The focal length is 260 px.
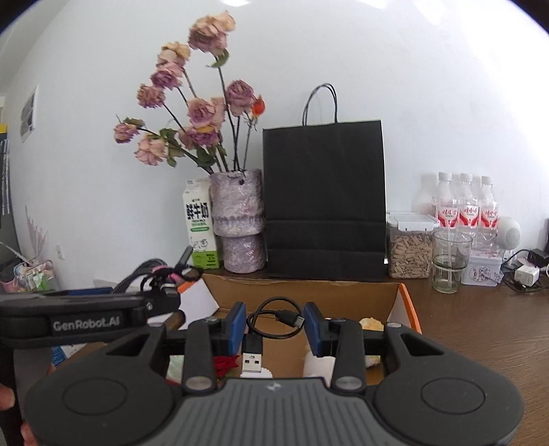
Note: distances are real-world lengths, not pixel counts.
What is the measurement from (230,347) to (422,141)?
0.610 meters

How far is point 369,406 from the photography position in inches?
1.81

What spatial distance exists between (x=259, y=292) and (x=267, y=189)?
23.4 centimetres

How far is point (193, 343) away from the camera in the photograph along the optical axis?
0.242 feet

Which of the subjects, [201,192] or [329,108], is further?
[201,192]

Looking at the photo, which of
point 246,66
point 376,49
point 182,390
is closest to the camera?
point 182,390

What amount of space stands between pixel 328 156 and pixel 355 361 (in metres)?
0.474

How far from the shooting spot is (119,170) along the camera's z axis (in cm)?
79.0

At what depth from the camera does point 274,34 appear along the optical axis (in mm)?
502

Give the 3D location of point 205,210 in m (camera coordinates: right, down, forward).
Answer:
(-0.173, -0.092, 0.614)

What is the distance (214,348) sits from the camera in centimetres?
8.8

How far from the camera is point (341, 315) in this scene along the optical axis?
373mm

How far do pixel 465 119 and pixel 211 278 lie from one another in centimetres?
67.3

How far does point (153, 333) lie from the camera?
3.10 inches

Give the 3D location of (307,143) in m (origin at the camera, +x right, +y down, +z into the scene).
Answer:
(0.067, -0.213, 0.489)

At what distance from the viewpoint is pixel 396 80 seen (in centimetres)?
45.9

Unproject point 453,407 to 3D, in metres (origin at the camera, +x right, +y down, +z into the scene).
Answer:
(0.040, 0.036, 0.038)

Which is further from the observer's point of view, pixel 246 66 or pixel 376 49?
pixel 246 66

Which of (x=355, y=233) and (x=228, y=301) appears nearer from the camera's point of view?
(x=228, y=301)

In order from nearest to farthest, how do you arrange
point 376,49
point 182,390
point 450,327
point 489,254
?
1. point 182,390
2. point 450,327
3. point 489,254
4. point 376,49

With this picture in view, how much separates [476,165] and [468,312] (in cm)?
36.7

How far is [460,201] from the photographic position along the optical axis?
1.512 ft

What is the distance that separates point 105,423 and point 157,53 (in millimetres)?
968
